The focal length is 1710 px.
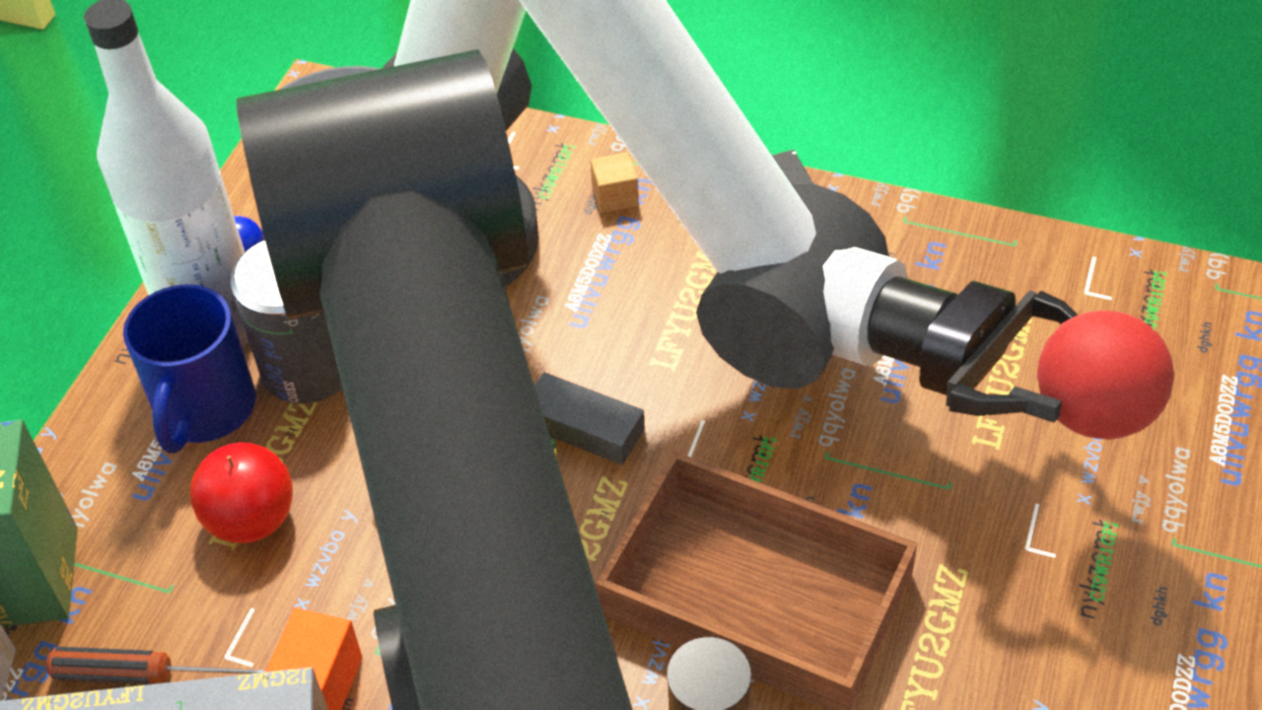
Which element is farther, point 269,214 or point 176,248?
point 176,248

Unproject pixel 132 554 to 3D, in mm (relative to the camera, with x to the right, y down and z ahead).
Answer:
(-346, 138, 1188)

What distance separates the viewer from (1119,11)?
7.995 ft

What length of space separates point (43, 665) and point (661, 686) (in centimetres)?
40.9

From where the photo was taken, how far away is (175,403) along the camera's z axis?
1212 millimetres

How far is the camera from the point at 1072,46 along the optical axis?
2.392 m

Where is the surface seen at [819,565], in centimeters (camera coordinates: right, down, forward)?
(12.8, 14.2, 116.0)

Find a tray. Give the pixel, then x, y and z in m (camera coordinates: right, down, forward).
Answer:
[758, 579], at (0.086, 0.151, 1.154)

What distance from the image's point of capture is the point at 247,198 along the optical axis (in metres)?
1.405

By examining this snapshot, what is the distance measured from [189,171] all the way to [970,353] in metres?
0.537

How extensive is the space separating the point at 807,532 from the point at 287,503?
35.6cm

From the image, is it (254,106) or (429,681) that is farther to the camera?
(254,106)

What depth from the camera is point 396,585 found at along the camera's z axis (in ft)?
2.073

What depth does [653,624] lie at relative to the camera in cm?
111.9

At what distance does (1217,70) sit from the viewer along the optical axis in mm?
2352

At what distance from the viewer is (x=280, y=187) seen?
0.679 metres

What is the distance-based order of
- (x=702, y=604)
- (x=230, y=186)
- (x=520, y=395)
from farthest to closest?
(x=230, y=186) > (x=702, y=604) > (x=520, y=395)

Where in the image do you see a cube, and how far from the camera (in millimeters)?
(614, 182), 1357 millimeters

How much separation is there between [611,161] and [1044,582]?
0.480m
